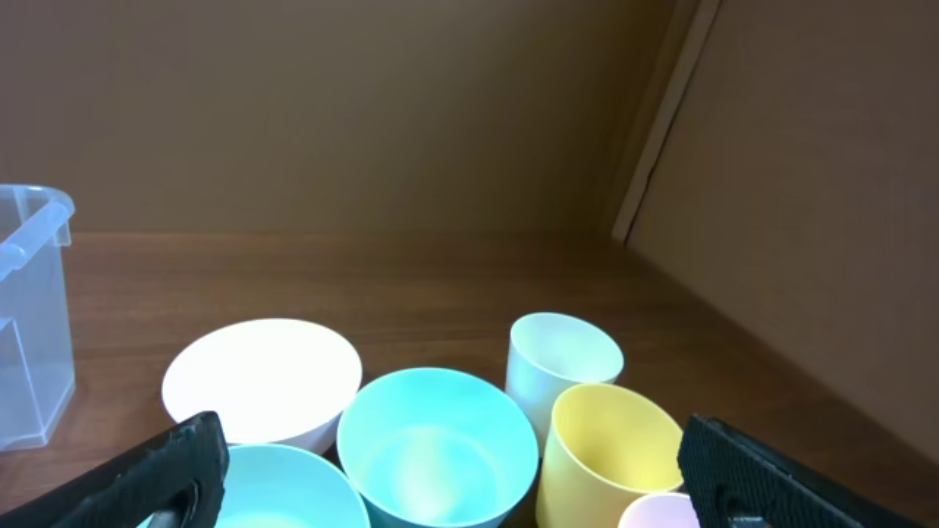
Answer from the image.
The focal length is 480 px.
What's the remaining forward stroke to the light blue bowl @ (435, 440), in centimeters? The light blue bowl @ (435, 440) is 18.2 cm ahead.
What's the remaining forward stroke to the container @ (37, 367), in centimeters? The container @ (37, 367) is 15.0 cm ahead.
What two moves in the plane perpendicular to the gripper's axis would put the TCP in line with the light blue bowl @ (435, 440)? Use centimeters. To center the light blue bowl @ (435, 440) on the tool axis, the gripper moves 2.2 cm to the left and 18.4 cm down.
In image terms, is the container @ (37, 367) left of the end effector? yes
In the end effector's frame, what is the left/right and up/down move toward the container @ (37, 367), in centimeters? Aligning the claw with the container @ (37, 367) in the gripper frame takes 25.0 cm to the left and 9.8 cm down.
